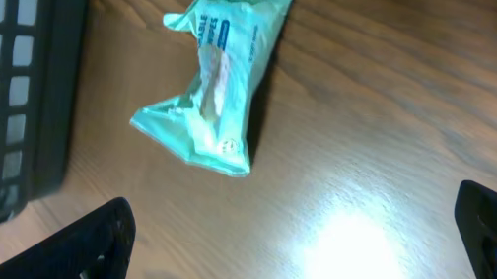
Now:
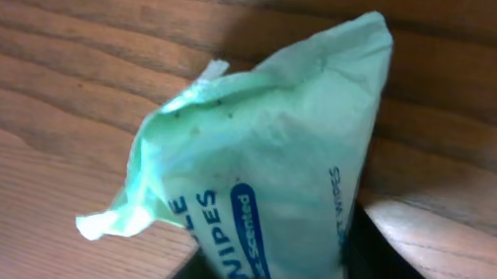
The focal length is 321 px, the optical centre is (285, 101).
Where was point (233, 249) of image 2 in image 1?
on the gripper
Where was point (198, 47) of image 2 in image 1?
[468, 60]
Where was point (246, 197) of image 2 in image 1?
moved
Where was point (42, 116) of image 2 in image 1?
[329, 78]
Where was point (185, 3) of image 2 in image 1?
[471, 33]
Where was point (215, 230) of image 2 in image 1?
on the gripper
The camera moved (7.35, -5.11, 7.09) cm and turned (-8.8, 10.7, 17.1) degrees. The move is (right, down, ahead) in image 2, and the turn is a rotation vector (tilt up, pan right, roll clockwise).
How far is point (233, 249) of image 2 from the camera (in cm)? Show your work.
In image 1: it moves with the camera, so can't triangulate
Depth by eye ≈ 6.2 cm
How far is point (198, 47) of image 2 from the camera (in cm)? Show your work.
In image 1: (468, 60)
Lens distortion: small
With the camera's turn undone = (468, 60) rotated by (8.8, -10.7, -17.1) degrees = (376, -28)
Parallax in x = 376 − 198 = 178 px
Pixels from centre = 376 − 285 = 91 px
Depth = (focal length × move right − pixels from centre × move ahead) / parallax = (321 × 7.35 − 91 × 7.09) / 178 = (2359.35 − 645.19) / 178 = 1714.16 / 178 = 9.6 cm
